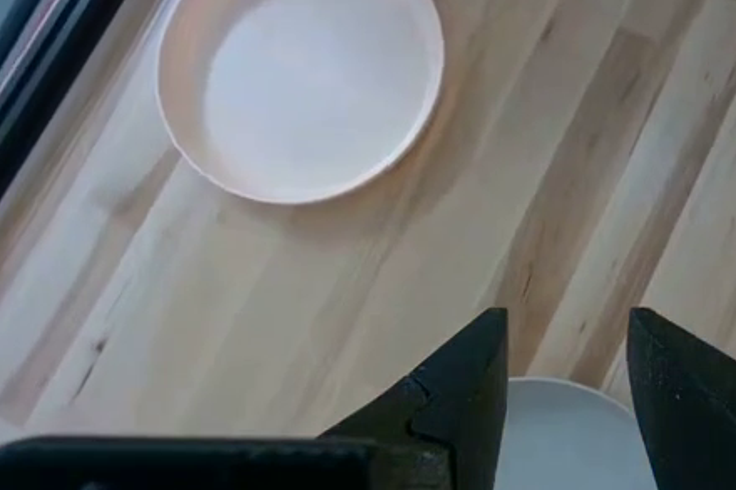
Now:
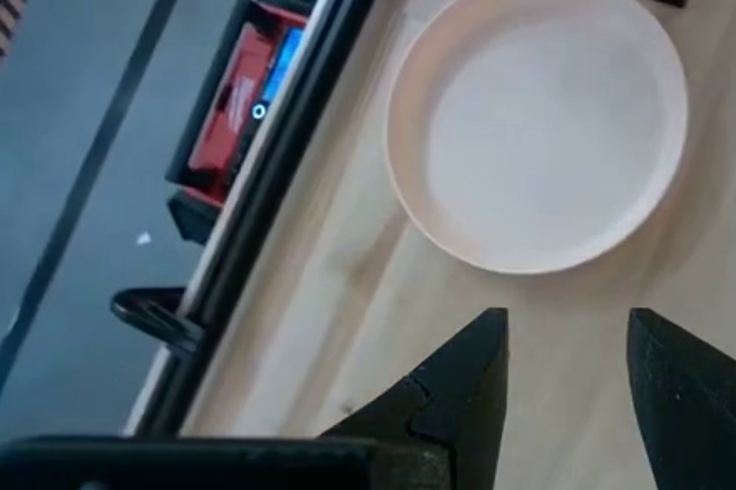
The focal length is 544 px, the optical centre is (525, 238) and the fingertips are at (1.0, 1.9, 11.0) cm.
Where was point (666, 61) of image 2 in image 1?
[429, 19]
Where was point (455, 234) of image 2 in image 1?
[226, 168]
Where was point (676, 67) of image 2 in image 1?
[437, 30]
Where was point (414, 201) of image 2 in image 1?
[184, 137]
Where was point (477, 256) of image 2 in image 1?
[245, 188]
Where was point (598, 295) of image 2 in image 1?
[361, 223]
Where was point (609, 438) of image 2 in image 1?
[365, 358]
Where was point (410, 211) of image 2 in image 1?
[179, 146]
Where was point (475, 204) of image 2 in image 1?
[250, 142]
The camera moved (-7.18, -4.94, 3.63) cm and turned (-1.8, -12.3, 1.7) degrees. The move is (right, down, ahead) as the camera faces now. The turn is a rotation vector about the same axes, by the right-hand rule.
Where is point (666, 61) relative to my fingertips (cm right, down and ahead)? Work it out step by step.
In image 1: (429, 19)
Lens distortion: small
With the camera's turn undone = (429, 19) rotated by (1.8, 12.3, -1.7) degrees = (540, 4)
Parallax in x = 540 - 666 = -126 px
Pixels from centre = 540 - 525 = 15 px
Depth = (focal length × move right - pixels from centre × move ahead) / parallax = (544 × (-7.18) - 15 × 3.63) / (-126) = (-3905.92 - 54.45) / (-126) = -3960.37 / (-126) = 31.4 cm
Right of the camera = (x - centre x) × depth / focal length = (666 - 525) × 31.4 / 544 = 8.1 cm
Down from the camera = (y - centre y) × depth / focal length = (61 - 238) × 31.4 / 544 = -10.2 cm
Offset = (right, down, depth) - fingertips = (8.1, -10.2, 31.4) - (1.0, 1.9, 11.0) = (7.1, -12.1, 20.4) cm
Between the fingers? no
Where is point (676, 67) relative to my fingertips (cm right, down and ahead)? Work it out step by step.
In image 1: (437, 30)
Lens distortion: small
With the camera's turn undone = (437, 30) rotated by (1.8, 12.3, -1.7) degrees = (548, 14)
Parallax in x = 548 - 676 = -128 px
Pixels from centre = 548 - 525 = 23 px
Depth = (focal length × move right - pixels from centre × move ahead) / parallax = (544 × (-7.18) - 23 × 3.63) / (-128) = (-3905.92 - 83.49) / (-128) = -3989.41 / (-128) = 31.2 cm
Right of the camera = (x - centre x) × depth / focal length = (676 - 525) × 31.2 / 544 = 8.7 cm
Down from the camera = (y - centre y) × depth / focal length = (67 - 238) × 31.2 / 544 = -9.8 cm
Offset = (right, down, depth) - fingertips = (8.7, -9.8, 31.2) - (1.0, 1.9, 11.0) = (7.7, -11.7, 20.2) cm
Between the fingers? no
